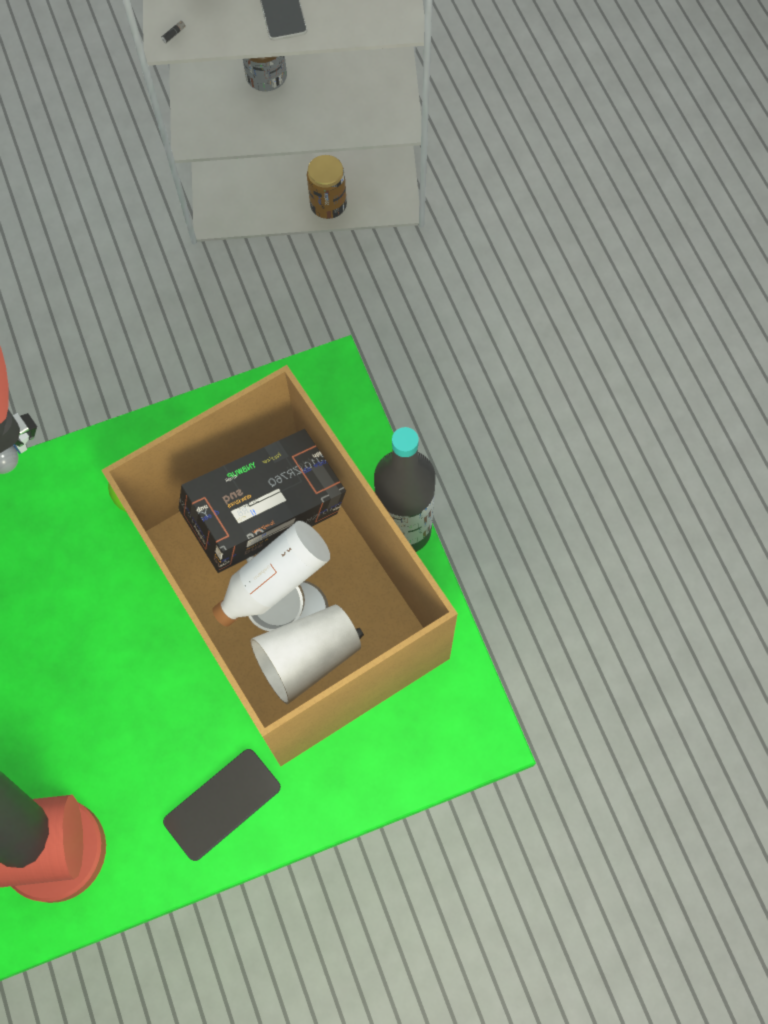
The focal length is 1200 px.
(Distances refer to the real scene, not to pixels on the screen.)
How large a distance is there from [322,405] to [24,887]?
2.445 ft

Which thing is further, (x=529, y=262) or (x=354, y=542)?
(x=529, y=262)

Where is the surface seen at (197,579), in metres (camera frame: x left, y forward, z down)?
(0.252, 1.624, 0.091)

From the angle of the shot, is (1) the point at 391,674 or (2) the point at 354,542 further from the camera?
(2) the point at 354,542

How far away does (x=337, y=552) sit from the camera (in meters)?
1.64

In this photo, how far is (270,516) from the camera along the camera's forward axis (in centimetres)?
145.4

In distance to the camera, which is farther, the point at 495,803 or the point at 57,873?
the point at 495,803

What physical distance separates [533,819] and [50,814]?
1.17 meters

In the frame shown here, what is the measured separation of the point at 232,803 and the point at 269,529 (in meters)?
0.36

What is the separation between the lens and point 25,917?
1477 mm

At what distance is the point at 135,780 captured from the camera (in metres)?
1.53

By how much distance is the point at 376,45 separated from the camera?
2.21 meters

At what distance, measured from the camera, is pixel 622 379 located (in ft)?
8.60

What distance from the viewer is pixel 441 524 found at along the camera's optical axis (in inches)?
98.69

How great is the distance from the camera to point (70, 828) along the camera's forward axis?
4.532 ft

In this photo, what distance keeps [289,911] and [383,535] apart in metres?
1.05

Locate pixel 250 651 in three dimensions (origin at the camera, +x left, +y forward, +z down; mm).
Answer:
(176, 1588, 184)
